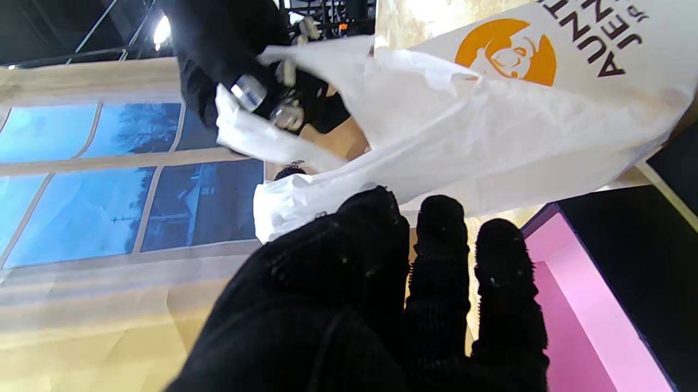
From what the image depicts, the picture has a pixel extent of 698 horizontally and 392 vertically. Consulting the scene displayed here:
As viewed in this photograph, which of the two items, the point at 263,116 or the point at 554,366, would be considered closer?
the point at 263,116

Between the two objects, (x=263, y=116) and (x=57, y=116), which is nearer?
(x=263, y=116)

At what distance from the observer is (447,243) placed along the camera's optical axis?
0.11 m

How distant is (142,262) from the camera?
528mm

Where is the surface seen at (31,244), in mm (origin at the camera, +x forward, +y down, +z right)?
(538, 81, -578)

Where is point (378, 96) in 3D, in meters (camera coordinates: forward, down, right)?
(0.141, -0.050, 0.015)

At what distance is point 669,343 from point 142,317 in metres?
0.59

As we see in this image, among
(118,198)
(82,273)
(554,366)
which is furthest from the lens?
(118,198)

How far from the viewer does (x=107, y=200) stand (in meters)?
0.62

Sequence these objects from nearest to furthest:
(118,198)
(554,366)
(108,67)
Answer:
1. (554,366)
2. (118,198)
3. (108,67)

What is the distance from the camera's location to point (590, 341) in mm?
254

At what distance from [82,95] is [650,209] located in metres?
1.26

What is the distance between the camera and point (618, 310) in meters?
0.23

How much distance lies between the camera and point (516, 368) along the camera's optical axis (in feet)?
0.29

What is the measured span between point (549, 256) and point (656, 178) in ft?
0.38

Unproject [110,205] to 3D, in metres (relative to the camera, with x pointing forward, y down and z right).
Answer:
(0.614, 0.009, -0.489)

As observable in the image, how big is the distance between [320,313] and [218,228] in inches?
22.92

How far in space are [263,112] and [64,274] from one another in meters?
0.59

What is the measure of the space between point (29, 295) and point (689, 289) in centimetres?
77.3

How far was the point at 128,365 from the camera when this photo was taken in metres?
0.42

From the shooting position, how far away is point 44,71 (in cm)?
96.5

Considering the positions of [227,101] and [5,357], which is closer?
[227,101]

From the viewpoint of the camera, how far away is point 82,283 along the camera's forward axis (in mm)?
495
